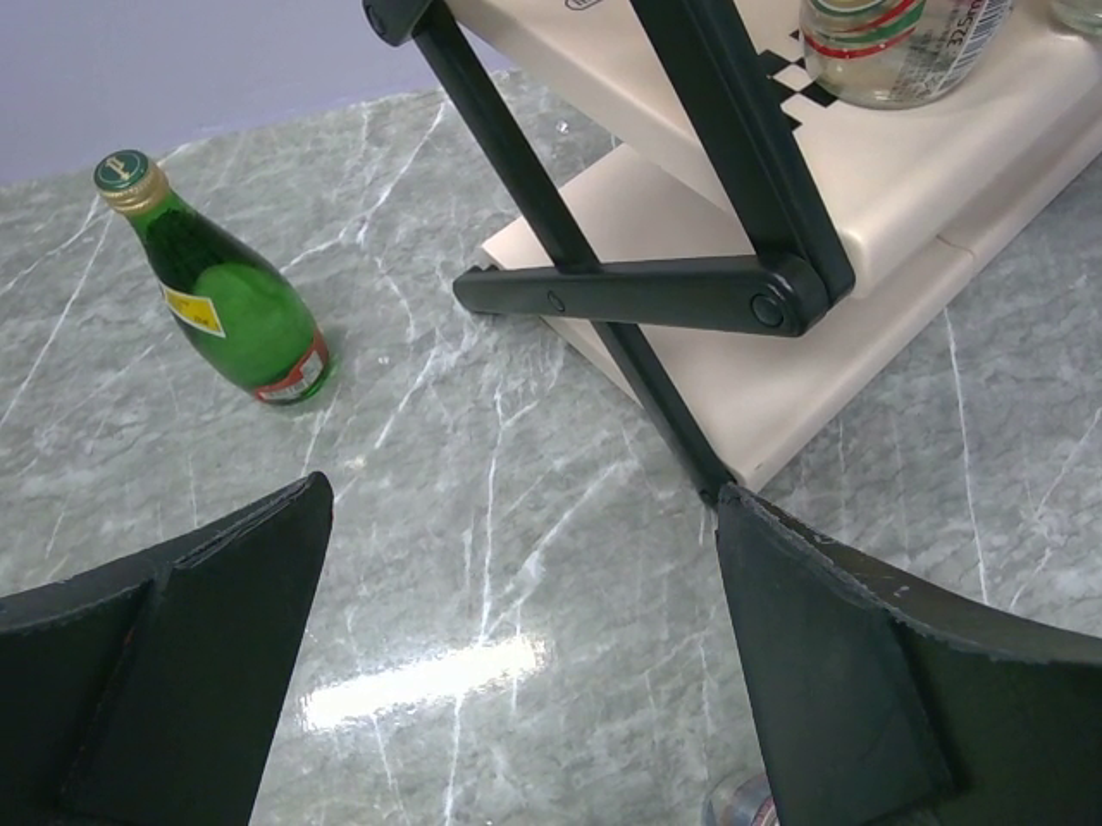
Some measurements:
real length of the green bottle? 181 millimetres
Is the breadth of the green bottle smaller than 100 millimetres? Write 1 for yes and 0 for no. 1
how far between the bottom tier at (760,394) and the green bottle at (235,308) 308 millimetres
